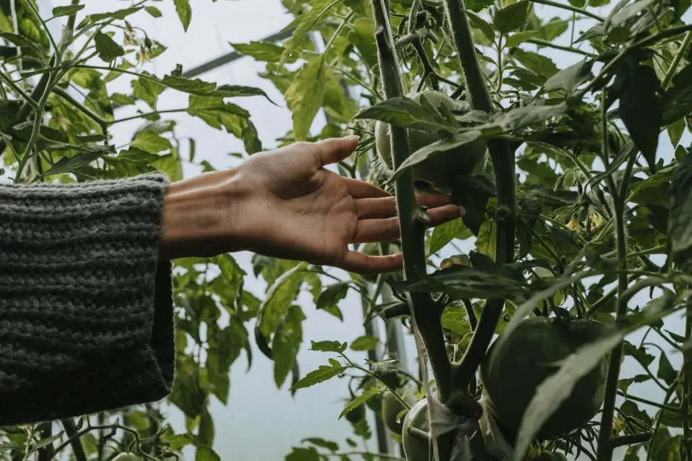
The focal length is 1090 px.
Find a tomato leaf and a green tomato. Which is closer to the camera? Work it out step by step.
Tomato leaf: pixel (640, 106), depth: about 65.0 cm
Green tomato: pixel (537, 368), depth: about 74.3 cm
Depths: 65.0 < 74.3
Answer: tomato leaf
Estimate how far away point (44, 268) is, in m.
0.797
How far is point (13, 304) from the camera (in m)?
0.785
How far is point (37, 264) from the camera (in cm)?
79.8
